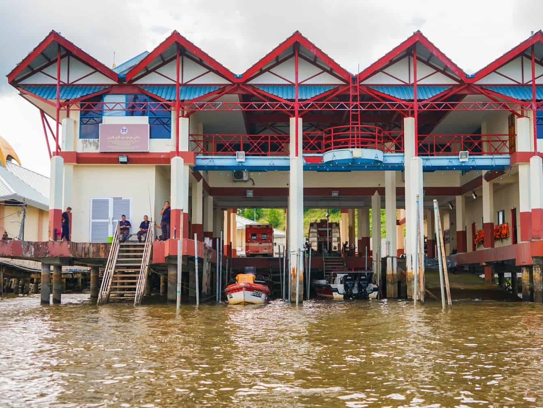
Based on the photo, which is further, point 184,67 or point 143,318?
point 184,67

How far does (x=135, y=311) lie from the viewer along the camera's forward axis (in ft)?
78.1

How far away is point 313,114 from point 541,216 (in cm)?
1357

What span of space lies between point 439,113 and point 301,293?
43.9 feet

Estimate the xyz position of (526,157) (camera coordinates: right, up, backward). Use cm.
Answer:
(1194, 217, -3081)

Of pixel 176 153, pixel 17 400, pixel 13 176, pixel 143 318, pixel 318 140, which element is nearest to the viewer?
pixel 17 400

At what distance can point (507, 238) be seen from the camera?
36.4 meters

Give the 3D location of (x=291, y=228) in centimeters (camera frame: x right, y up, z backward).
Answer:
(93, -111, -3030)

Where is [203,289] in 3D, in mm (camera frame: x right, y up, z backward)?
(-3415, -4290, -33414)

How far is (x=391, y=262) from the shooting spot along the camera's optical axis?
33.3 metres

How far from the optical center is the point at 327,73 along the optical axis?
31.6 metres

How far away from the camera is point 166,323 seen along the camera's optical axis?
19.9 meters

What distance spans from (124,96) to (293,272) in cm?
1177

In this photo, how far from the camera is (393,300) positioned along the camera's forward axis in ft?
104

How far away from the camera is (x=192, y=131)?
113 feet

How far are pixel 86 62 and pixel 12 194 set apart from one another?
67.3 ft

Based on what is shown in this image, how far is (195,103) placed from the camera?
31713 millimetres

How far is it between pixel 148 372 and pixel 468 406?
5.51 meters

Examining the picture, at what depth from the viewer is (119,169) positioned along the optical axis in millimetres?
31721

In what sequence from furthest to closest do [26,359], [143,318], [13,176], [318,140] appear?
[13,176]
[318,140]
[143,318]
[26,359]

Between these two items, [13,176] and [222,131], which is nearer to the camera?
[222,131]

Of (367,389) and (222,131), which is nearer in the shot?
(367,389)

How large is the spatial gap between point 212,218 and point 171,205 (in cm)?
1008
